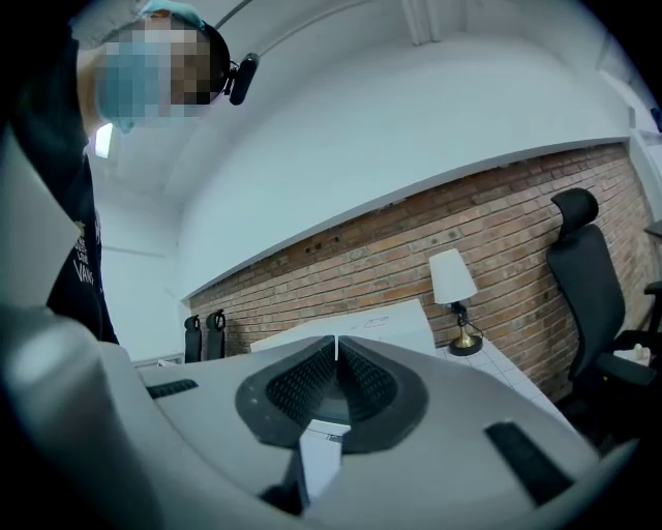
The spot at pixel x=213, y=166 lies at roughly 153 cm from the camera.
The spot at pixel x=459, y=239 appears at a camera distance of 57 cm.
The spot at pixel x=213, y=166 and the spot at pixel x=228, y=267 are 154 cm apart.
